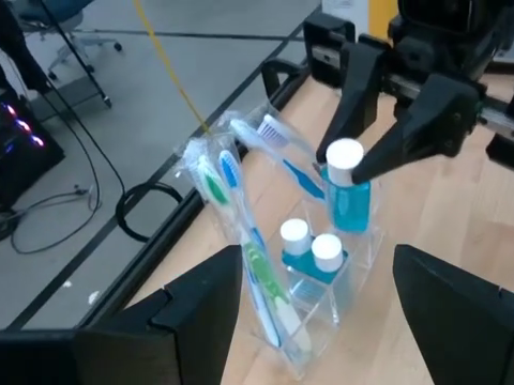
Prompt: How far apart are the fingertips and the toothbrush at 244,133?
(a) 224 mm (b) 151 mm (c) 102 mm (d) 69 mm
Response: (b)

